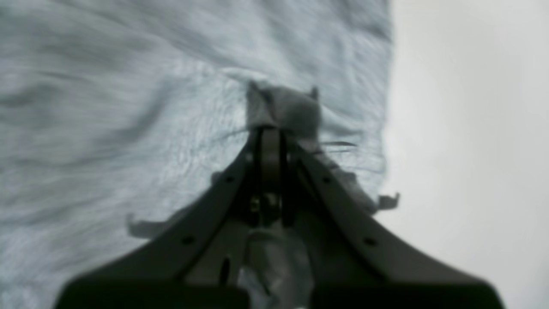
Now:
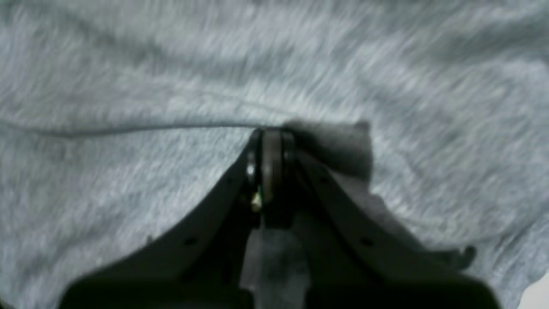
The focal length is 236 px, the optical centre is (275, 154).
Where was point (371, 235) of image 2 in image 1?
on the gripper
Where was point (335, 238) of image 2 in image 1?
on the gripper
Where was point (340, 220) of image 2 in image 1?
on the gripper
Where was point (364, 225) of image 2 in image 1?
on the gripper
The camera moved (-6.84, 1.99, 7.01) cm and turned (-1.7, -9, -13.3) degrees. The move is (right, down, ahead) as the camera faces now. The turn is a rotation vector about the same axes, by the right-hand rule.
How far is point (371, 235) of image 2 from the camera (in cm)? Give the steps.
Match in image 1: it moves with the camera, so can't triangulate
Depth by eye ≈ 6.1 cm
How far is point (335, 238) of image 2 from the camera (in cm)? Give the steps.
Match in image 1: it moves with the camera, so can't triangulate
Depth by eye ≈ 6.4 cm
